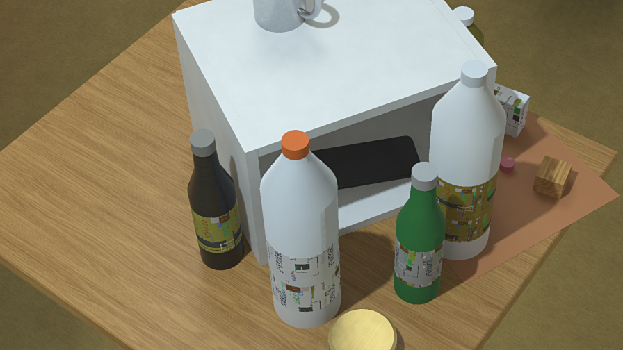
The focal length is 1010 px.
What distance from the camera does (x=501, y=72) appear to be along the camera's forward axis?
7.991 feet

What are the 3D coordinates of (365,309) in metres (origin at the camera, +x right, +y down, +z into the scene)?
(0.068, 0.169, 1.271)

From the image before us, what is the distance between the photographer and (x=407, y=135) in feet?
4.836

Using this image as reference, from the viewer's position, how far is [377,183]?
1427mm

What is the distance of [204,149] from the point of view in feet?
3.929

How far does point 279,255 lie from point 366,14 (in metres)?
0.358

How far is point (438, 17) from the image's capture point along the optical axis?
1.328m

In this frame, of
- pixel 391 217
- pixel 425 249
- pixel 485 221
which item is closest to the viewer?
pixel 425 249

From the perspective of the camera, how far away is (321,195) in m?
1.120

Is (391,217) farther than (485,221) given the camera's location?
Yes

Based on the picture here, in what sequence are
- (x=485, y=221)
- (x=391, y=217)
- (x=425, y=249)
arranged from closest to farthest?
1. (x=425, y=249)
2. (x=485, y=221)
3. (x=391, y=217)

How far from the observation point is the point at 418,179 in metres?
1.150

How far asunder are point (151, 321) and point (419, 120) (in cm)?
49.4

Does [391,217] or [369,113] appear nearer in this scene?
[369,113]

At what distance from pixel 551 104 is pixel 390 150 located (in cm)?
101.7

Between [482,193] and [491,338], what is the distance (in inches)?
30.66

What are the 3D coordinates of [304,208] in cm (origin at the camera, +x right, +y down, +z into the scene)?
(-0.8, 3.7, 111.6)

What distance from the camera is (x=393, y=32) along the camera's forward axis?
1.311 metres

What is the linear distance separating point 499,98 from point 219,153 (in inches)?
16.29

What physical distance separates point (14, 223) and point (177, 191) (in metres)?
0.232

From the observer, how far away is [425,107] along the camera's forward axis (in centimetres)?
150.2

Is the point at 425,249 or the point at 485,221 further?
the point at 485,221

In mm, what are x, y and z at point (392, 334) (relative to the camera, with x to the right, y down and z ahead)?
(100, 196, 1246)
